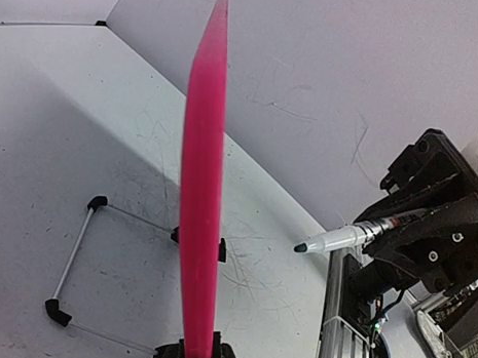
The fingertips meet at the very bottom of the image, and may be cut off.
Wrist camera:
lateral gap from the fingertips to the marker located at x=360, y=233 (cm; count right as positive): +7.2
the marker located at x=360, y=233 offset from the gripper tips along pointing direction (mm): 61
